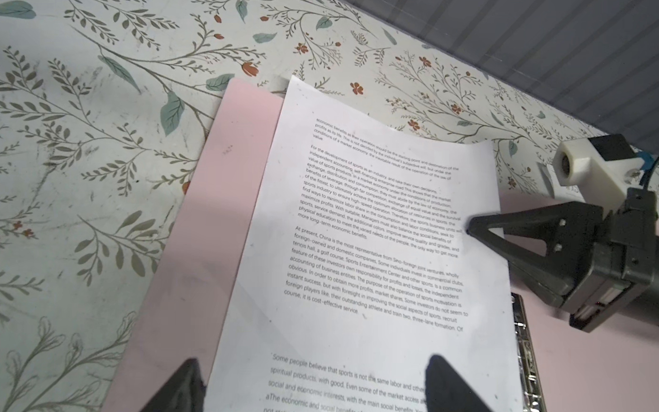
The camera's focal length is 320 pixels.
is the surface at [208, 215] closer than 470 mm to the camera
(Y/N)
Y
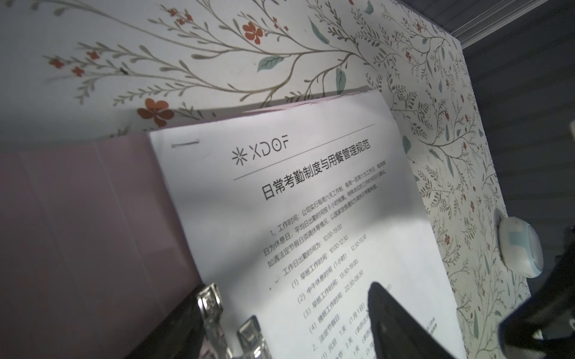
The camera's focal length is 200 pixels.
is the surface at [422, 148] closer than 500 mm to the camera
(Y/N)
Y
